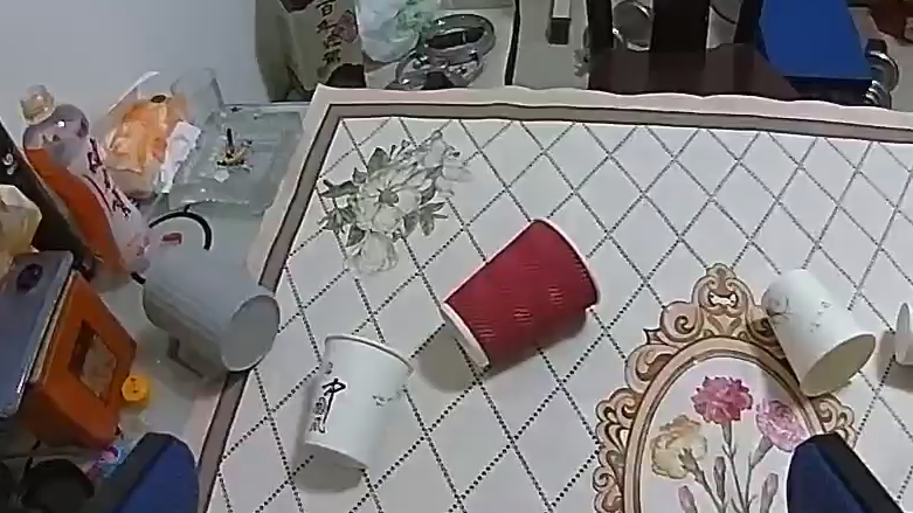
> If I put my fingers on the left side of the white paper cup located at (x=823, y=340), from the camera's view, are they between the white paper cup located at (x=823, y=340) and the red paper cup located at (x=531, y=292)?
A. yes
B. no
A. yes
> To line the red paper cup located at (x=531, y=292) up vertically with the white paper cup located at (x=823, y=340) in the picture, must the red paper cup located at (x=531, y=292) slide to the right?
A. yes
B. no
A. yes
